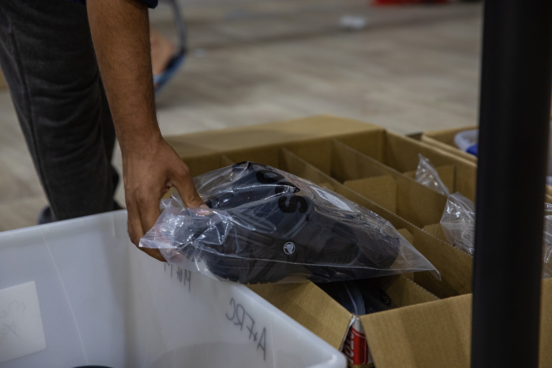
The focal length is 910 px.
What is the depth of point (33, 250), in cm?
126.2
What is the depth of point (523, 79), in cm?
86.1
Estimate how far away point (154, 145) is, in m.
1.119
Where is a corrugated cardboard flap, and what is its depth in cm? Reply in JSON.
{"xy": [264, 135], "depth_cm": 167.2}
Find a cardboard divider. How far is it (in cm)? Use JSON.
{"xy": [422, 240], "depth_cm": 125.5}
